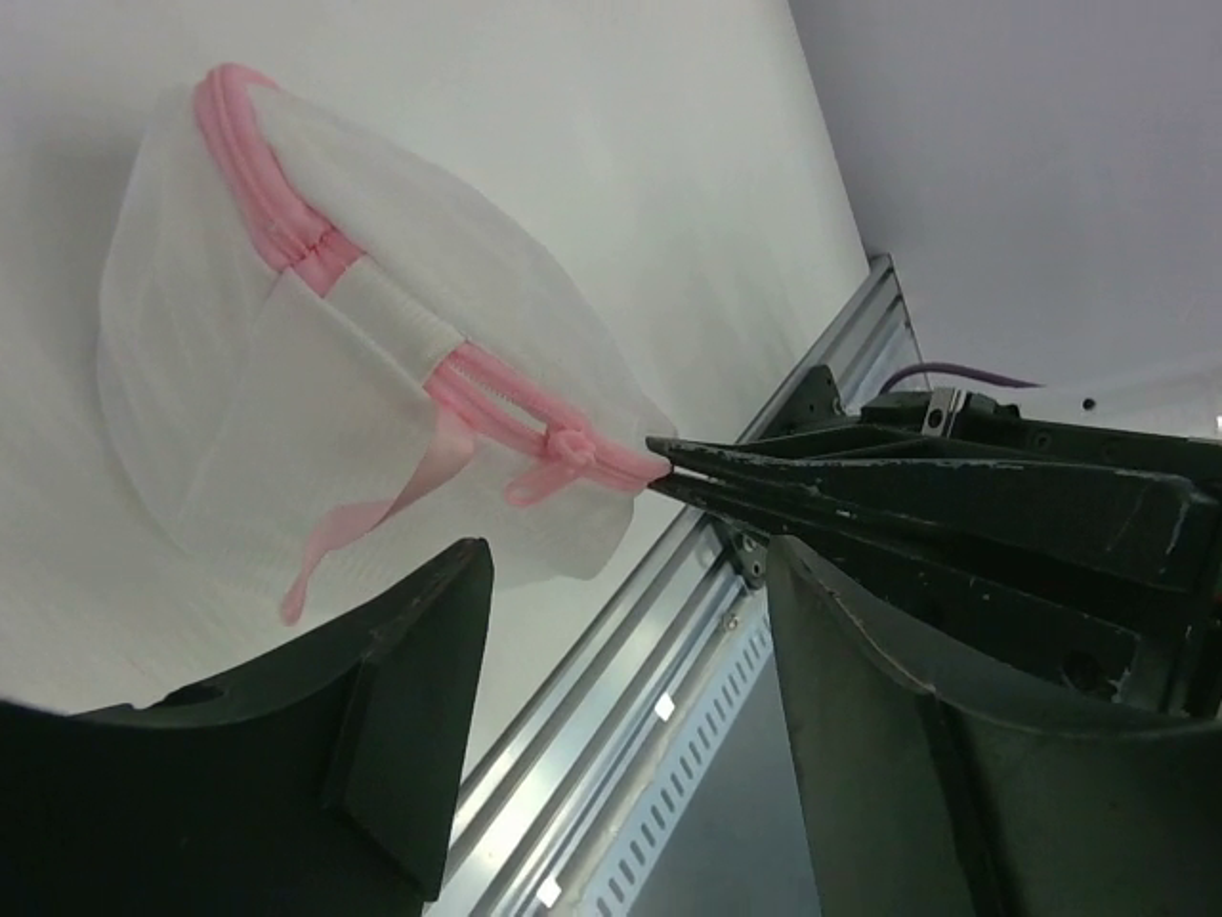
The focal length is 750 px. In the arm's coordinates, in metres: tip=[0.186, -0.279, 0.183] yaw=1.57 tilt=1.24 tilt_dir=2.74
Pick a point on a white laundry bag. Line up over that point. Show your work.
White laundry bag: at (329, 323)
Spot straight below the gripper: (269, 574)
Gap right in the image ~ -0.048 m (measured parallel to the ground, though from here the point appears right of the landing spot)
Gap up in the image ~ 0.044 m
Image right, in the arm's axes = (cos(yaw), sin(yaw)) = (cos(1.57), sin(1.57)) = (0.001, 1.000)
Image up, in the arm's axes = (-sin(yaw), cos(yaw)) = (-1.000, 0.001)
Move = gap right * image right + gap up * image up = -0.048 * (0.001, 1.000) + 0.044 * (-1.000, 0.001) = (-0.044, -0.048) m
Target = tip + move = (0.186, -0.279) + (-0.044, -0.048) = (0.142, -0.327) m
Length of the move = sqrt((-0.044)**2 + (-0.048)**2) = 0.065 m
Lined up already (within 0.02 m)? 0.065 >= 0.02, so no
